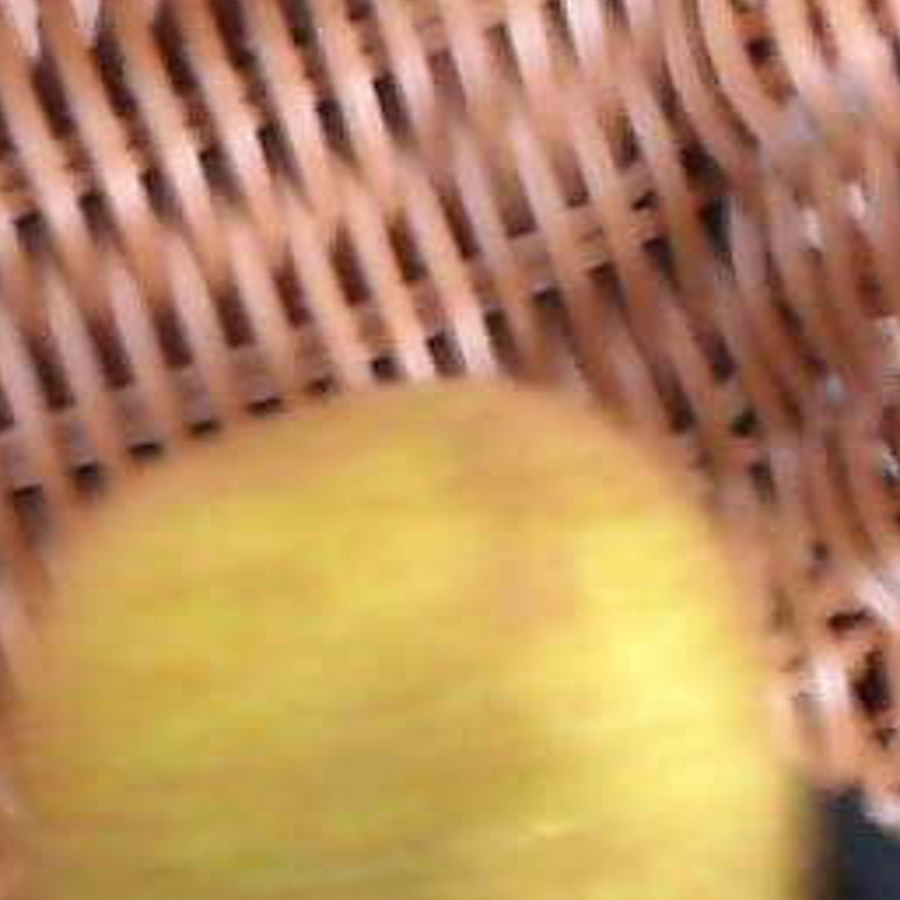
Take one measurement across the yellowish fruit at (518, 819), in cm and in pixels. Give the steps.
True span: about 5.2 cm
Edge pixels: (1, 819), (810, 819)
Apparent span = 810 - 1 = 809 px
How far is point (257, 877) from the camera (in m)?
0.092
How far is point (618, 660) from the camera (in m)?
0.095
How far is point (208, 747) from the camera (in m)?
0.091
